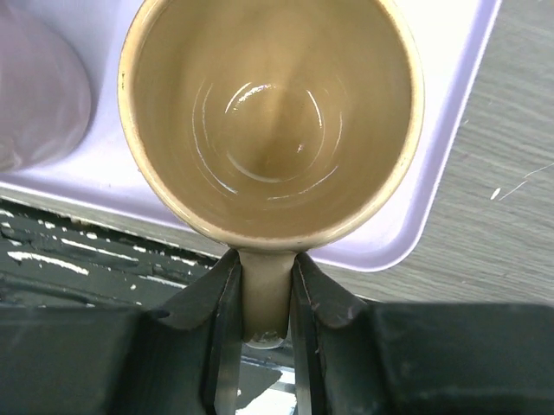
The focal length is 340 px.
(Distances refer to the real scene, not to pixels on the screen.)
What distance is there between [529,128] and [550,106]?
19 mm

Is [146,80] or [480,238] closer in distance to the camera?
[146,80]

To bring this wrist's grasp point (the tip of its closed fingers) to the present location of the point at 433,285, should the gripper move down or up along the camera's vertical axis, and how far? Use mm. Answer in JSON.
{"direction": "down", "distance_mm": 35}

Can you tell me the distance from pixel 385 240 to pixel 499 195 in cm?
8.5

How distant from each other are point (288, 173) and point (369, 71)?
60 mm

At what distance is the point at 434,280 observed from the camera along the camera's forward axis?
9.36 inches

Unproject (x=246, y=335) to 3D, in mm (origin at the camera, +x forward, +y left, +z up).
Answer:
(124, 10, -45)

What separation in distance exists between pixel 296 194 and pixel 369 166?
0.041 m

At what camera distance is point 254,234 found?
0.105m

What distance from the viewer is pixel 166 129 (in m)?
0.120

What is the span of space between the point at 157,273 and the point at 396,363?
0.210 metres

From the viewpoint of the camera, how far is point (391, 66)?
4.19 inches

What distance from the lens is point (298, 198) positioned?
5.85 inches

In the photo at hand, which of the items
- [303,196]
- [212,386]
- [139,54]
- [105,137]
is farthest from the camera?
[105,137]

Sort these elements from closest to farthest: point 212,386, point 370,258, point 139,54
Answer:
point 212,386 < point 139,54 < point 370,258

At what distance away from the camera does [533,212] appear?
0.767 feet

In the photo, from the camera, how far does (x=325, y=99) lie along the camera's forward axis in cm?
15.2

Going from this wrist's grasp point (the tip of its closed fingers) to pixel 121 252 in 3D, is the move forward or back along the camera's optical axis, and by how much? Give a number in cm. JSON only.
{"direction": "forward", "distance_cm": 7.1}

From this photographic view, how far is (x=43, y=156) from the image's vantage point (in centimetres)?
17.9

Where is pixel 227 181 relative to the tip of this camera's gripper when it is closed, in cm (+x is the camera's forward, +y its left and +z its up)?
(0.5, 1.8, 3.1)

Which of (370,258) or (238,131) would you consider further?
(370,258)

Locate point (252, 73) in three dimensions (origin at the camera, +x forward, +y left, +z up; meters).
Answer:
(0.153, 0.009, 0.062)

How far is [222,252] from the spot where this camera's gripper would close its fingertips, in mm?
81

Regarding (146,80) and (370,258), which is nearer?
(146,80)

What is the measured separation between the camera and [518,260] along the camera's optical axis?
24.0cm

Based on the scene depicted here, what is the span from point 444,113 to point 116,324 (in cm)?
23.1

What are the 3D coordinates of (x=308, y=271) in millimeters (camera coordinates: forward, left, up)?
(110, -12, -19)
